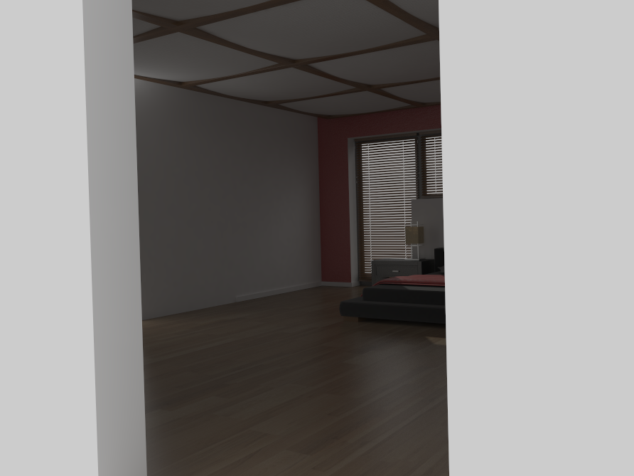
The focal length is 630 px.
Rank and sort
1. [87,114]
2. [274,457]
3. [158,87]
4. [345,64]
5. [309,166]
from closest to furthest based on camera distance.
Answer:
1. [87,114]
2. [274,457]
3. [345,64]
4. [158,87]
5. [309,166]

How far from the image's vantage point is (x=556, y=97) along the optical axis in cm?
122

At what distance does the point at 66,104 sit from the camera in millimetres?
2063

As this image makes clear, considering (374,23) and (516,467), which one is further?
(374,23)

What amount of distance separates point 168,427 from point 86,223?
1.43m

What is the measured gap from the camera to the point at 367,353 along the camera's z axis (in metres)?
4.59

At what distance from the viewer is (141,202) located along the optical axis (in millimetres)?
6401

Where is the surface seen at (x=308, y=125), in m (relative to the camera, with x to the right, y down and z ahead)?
(-0.13, -1.59, 8.93)

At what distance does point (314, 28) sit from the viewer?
4.42 m

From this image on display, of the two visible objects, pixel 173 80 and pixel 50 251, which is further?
pixel 173 80

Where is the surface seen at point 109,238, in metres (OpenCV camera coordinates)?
(-0.69, 0.00, 2.09)

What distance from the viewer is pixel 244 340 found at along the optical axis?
521cm

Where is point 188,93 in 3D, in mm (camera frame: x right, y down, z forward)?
(-1423, -1600, 6963)

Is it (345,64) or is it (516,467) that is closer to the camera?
(516,467)

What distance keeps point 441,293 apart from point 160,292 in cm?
293

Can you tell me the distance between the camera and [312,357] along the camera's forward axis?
4.52 m

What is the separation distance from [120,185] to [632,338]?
63.3 inches

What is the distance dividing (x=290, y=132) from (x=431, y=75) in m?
2.90

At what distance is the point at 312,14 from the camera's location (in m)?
4.17

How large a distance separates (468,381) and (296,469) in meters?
1.39

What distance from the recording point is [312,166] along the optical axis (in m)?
9.01

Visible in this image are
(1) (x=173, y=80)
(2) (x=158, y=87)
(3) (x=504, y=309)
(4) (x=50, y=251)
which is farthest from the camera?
(2) (x=158, y=87)

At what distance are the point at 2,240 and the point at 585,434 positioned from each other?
2.02 meters
